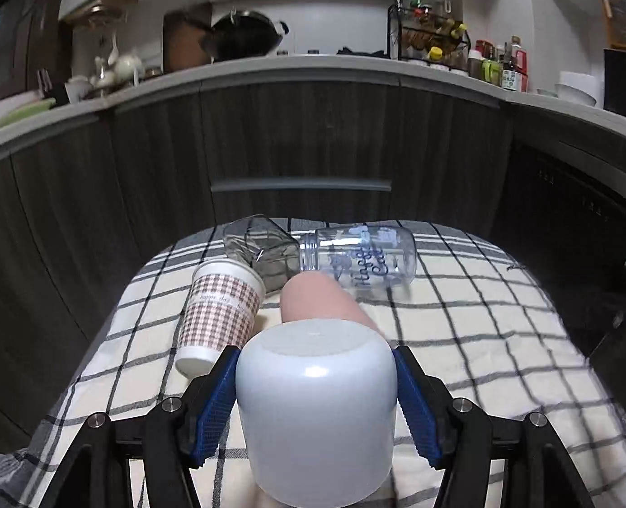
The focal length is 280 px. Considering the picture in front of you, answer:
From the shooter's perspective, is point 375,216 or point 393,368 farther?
point 375,216

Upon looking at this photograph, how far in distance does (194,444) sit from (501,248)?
3.315ft

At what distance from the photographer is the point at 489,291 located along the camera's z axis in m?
0.303

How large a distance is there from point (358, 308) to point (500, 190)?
0.888 meters

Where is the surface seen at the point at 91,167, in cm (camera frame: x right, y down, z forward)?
(-72.5, -30.6, 66.4)

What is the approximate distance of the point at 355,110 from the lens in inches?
28.63

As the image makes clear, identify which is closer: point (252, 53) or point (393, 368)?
point (393, 368)

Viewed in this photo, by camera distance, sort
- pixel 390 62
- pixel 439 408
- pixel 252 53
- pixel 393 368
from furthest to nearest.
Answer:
pixel 252 53 > pixel 390 62 > pixel 393 368 > pixel 439 408

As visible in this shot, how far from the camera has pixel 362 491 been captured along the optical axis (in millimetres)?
82

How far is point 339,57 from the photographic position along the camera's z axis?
0.625 metres

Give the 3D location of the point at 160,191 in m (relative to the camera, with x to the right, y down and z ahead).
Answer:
(-0.537, -0.233, 0.860)

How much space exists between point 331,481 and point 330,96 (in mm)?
833

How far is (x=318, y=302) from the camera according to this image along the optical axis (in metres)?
0.200

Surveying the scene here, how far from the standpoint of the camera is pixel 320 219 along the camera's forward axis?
919 mm

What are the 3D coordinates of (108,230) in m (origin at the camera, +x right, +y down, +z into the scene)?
(-0.727, -0.101, 0.791)

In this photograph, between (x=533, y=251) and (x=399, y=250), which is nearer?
(x=399, y=250)

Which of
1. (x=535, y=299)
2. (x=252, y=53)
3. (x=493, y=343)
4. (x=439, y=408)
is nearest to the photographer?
(x=439, y=408)

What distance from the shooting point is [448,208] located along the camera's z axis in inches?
34.36

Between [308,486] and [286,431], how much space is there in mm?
31

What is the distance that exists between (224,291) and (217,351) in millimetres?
51

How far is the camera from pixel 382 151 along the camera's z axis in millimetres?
792

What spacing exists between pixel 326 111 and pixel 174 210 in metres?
0.611

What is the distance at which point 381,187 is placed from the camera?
0.852 metres
